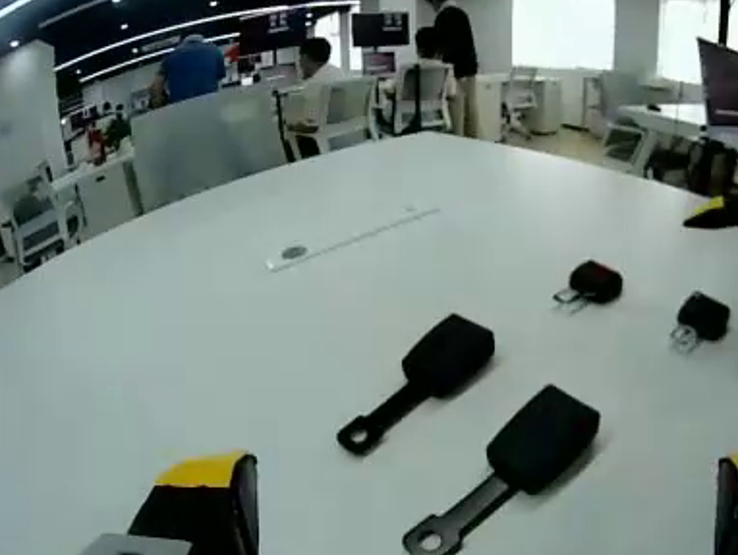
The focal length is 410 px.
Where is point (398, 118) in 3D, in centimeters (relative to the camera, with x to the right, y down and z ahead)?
(17.4, -112.3, 276.5)

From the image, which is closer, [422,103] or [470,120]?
[422,103]

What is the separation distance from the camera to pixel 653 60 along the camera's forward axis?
3.084m

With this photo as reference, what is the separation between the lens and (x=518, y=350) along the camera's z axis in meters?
0.350

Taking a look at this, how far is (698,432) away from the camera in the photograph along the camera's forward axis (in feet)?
0.725

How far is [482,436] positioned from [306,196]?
2.069 feet

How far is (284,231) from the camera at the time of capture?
668 mm

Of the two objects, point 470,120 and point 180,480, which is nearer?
point 180,480

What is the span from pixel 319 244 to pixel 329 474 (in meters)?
0.380

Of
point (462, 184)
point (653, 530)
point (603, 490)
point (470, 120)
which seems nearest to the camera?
point (653, 530)

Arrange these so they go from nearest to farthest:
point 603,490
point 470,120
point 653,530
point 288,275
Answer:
point 653,530, point 603,490, point 288,275, point 470,120

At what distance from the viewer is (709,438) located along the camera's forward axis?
213 millimetres

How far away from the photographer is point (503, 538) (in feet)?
0.678

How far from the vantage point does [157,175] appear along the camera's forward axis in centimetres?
102.3

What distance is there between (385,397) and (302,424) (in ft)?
0.242

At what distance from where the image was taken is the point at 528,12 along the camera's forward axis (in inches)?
169.06

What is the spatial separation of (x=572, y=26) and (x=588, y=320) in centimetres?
511.4

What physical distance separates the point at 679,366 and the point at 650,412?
7.0 cm

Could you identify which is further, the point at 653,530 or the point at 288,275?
the point at 288,275

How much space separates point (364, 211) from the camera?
2.260 ft

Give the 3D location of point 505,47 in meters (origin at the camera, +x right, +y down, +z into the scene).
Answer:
(1.732, -3.244, 4.843)

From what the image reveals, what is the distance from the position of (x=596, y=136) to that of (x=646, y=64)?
1058mm

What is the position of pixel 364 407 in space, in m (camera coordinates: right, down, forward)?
(-0.007, 0.106, 0.326)
